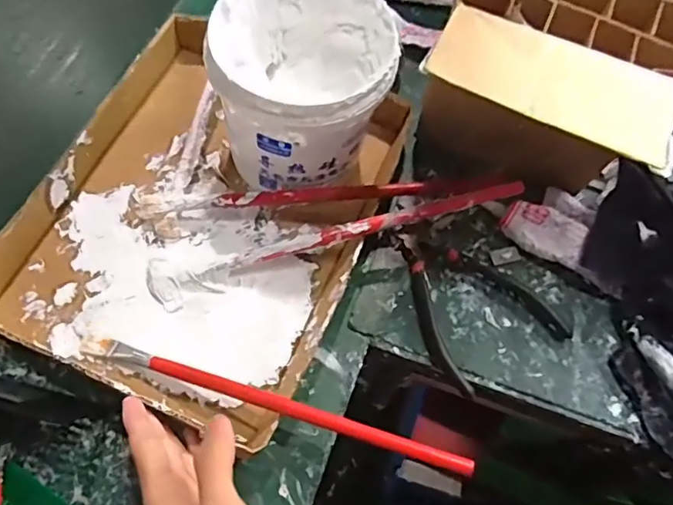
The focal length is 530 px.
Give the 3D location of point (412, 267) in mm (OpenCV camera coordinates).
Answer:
(56, 13, 407)

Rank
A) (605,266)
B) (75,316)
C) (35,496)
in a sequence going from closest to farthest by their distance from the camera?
(35,496), (75,316), (605,266)

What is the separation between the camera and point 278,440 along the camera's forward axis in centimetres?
34.3

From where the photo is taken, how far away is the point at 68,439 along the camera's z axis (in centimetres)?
33.1

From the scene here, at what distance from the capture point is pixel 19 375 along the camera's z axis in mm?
348

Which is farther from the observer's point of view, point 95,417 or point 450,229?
point 450,229

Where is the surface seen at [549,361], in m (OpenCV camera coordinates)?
(0.148, 0.078, 0.386)

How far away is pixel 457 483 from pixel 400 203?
2.126ft

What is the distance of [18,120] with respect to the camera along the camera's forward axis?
110.3 cm

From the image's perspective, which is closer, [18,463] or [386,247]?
[18,463]

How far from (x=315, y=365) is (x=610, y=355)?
0.687 ft

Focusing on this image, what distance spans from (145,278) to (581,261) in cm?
32.2

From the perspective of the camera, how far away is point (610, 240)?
398 mm

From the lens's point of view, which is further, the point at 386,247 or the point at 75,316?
the point at 386,247

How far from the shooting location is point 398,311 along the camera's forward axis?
395 mm

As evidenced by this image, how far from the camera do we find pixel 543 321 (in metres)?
0.40

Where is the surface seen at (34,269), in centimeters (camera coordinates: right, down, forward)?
(-22.9, 1.3, 37.9)

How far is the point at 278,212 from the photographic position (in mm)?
424

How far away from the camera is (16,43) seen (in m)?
1.09

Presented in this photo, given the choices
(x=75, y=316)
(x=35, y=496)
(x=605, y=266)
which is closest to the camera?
(x=35, y=496)

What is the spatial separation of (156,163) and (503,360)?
31.0 centimetres

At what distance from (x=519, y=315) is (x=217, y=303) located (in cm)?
22.1

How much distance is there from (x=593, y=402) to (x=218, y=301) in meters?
0.27
